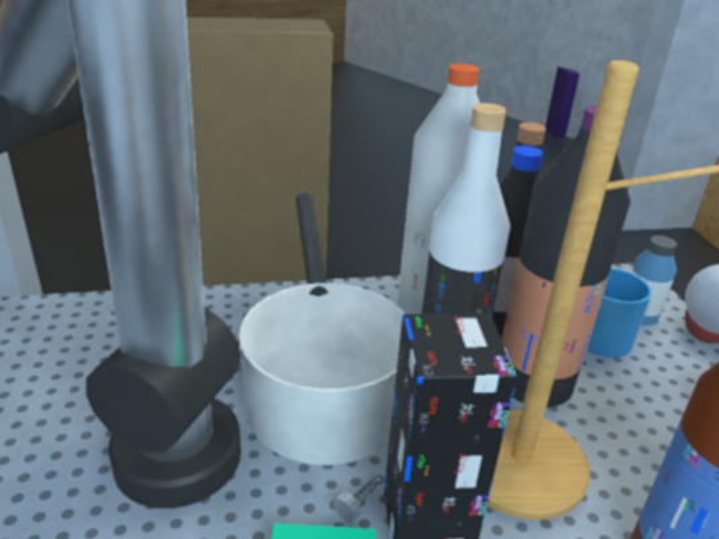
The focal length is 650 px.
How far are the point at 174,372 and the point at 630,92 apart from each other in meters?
0.387

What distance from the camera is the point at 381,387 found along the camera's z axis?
584 millimetres

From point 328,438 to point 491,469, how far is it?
171mm

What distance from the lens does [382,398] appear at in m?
0.593

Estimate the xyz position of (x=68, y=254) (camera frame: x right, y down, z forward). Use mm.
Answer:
(-1027, -55, 2313)

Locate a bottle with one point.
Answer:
(470, 227)

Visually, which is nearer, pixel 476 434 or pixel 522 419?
pixel 476 434

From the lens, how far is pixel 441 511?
501 mm

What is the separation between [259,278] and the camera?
2.176 m

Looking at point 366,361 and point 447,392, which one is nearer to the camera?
point 447,392

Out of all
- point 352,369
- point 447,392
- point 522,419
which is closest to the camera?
point 447,392

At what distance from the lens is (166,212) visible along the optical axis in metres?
0.444

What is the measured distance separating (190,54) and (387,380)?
1442mm

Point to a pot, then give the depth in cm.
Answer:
(324, 356), 74.4 cm

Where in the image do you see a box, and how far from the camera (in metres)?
[445, 434], 0.457 metres

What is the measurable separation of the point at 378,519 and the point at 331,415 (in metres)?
0.098

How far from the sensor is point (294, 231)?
210.5 cm

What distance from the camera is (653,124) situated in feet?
8.012

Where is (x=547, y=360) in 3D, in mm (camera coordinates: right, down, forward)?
(157, 76, 546)

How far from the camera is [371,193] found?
9.401 ft
